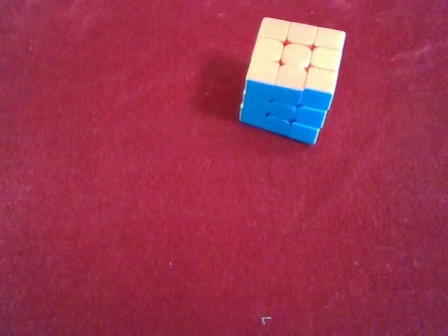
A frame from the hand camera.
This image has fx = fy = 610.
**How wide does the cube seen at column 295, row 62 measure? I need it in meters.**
0.056

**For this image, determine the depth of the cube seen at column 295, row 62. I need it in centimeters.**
39.8

